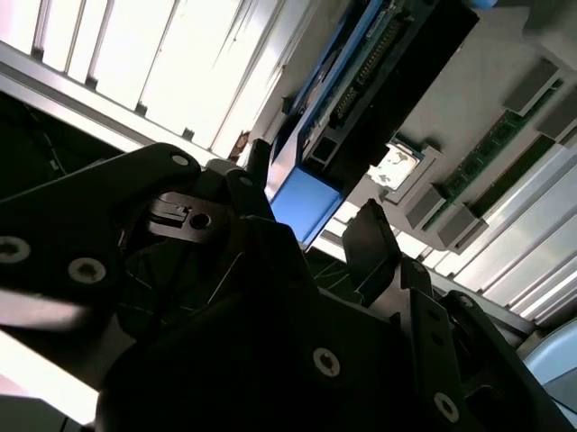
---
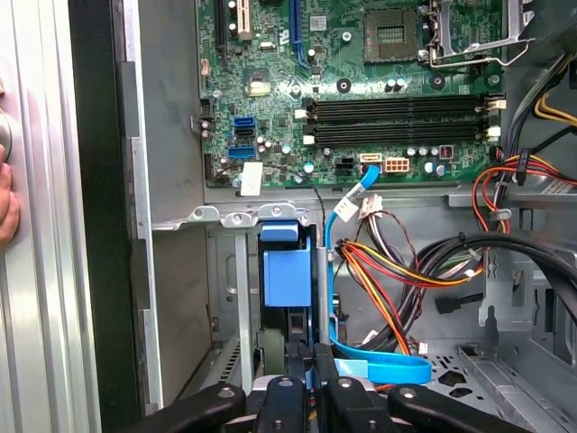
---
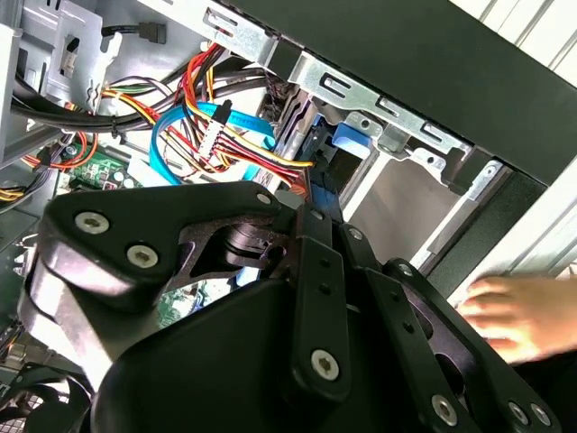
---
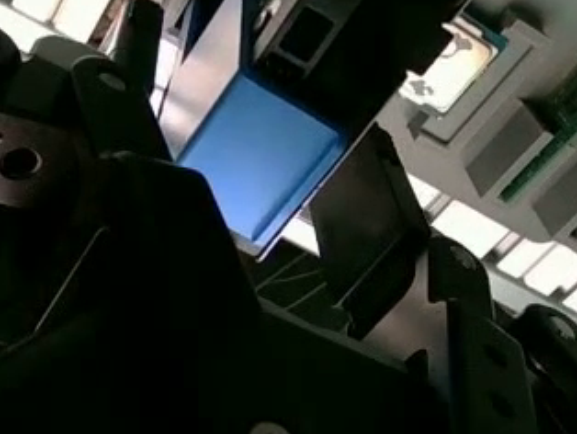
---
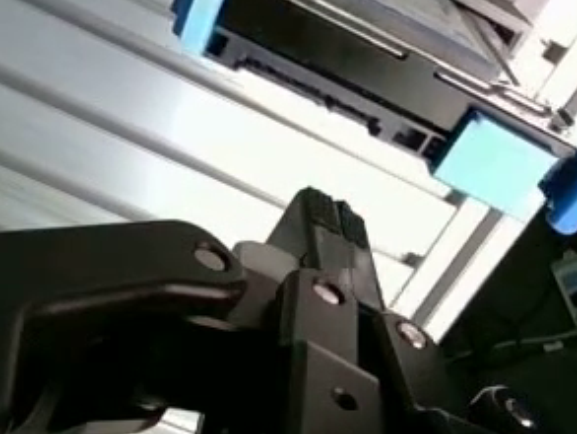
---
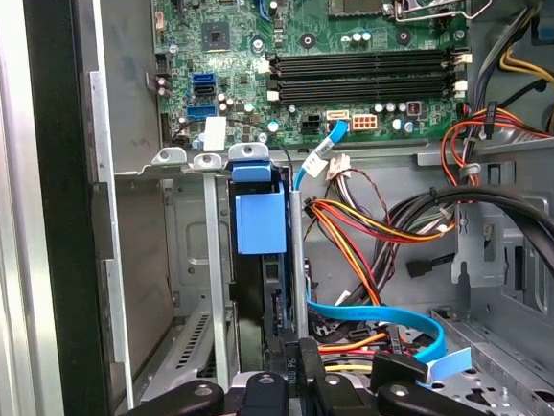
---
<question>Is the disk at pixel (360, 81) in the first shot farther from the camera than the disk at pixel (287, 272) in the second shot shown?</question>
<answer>No</answer>
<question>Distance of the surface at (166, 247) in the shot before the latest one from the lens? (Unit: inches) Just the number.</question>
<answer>4.4</answer>
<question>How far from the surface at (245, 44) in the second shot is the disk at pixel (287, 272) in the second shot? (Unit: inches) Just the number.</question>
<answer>8.5</answer>
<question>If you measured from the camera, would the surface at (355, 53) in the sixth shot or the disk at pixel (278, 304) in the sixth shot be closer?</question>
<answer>disk at pixel (278, 304) in the sixth shot</answer>
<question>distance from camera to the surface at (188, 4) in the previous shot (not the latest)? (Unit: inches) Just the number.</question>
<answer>7.2</answer>
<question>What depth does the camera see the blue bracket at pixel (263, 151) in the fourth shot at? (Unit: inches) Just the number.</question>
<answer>4.7</answer>
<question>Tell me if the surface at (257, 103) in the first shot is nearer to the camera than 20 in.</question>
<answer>Yes</answer>
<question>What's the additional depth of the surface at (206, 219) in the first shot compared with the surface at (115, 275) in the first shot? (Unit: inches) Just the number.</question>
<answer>1.6</answer>
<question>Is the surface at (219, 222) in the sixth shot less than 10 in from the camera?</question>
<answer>Yes</answer>
